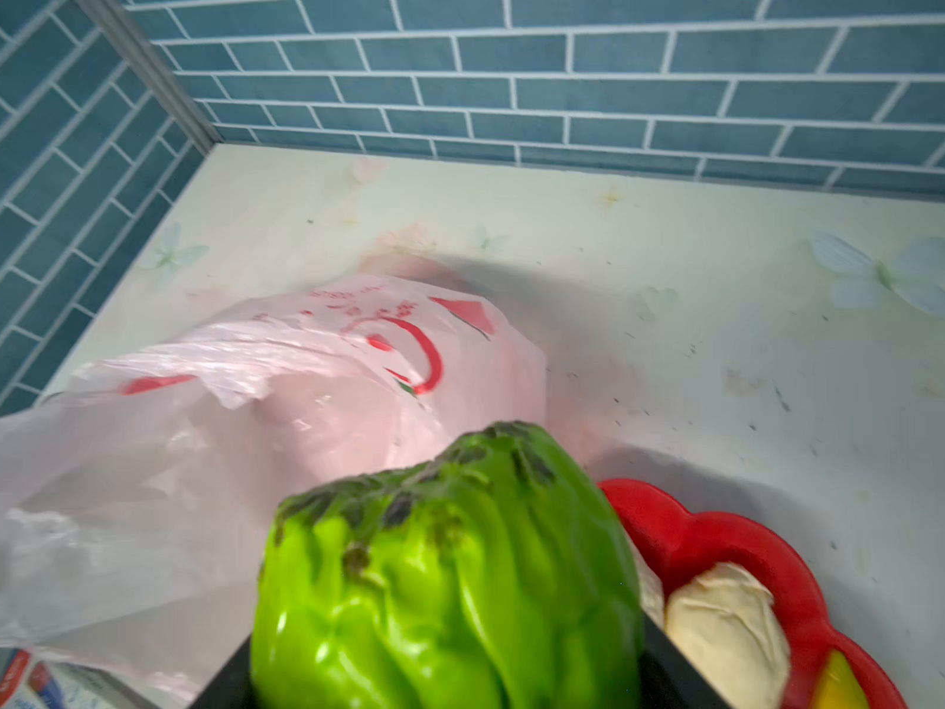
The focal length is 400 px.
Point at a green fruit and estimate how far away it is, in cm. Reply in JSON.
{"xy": [451, 582], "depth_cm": 5.9}
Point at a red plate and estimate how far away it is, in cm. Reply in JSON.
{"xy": [683, 542], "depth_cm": 28.9}
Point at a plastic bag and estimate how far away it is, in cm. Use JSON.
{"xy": [69, 527], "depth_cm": 23.7}
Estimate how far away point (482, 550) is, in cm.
6.0
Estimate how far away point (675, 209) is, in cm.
45.5
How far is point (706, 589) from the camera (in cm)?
26.5
